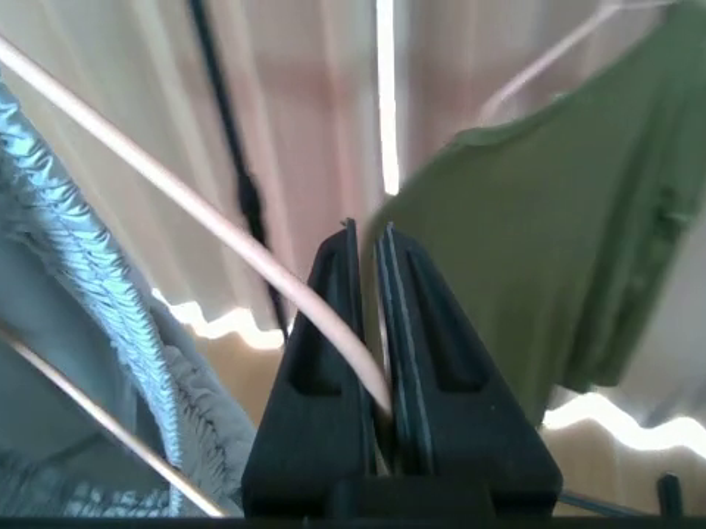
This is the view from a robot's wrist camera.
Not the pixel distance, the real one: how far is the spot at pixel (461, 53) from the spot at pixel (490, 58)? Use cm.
Going straight from the spot at pixel (461, 53) to the spot at pixel (490, 58) covers 3.6 cm.
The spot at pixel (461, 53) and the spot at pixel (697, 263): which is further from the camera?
Out of the spot at pixel (461, 53) and the spot at pixel (697, 263), the one further from the camera is the spot at pixel (697, 263).
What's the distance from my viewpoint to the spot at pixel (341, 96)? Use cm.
The distance from the camera to the spot at pixel (341, 96) is 65.9 cm.
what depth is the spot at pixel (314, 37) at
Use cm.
Seen from the camera, the spot at pixel (314, 37) lies at a depth of 60.5 cm.
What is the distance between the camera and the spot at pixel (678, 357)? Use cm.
The photo places the spot at pixel (678, 357) at a depth of 94.2 cm.
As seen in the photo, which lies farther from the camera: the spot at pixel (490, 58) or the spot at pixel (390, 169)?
From the camera's viewpoint, the farther of the spot at pixel (490, 58) and the spot at pixel (390, 169) is the spot at pixel (390, 169).
